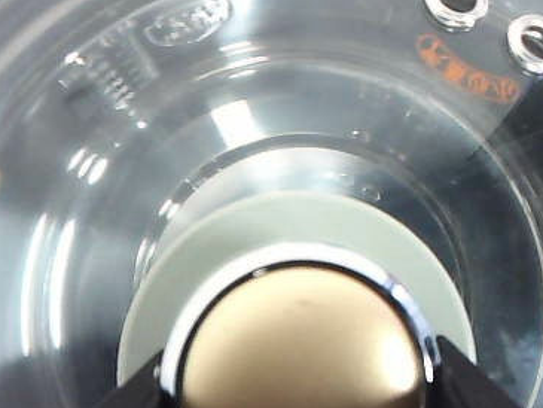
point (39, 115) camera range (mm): 201
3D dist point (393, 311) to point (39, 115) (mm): 133
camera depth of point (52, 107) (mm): 203
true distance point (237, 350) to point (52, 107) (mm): 122
